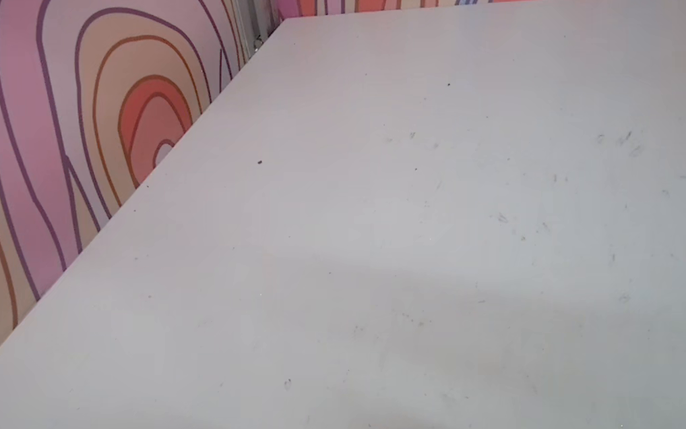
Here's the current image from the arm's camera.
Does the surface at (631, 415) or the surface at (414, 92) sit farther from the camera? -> the surface at (414, 92)
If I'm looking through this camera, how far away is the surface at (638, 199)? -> 9.7 inches
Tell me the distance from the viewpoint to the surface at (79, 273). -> 9.7 inches
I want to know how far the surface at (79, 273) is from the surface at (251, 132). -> 6.1 inches
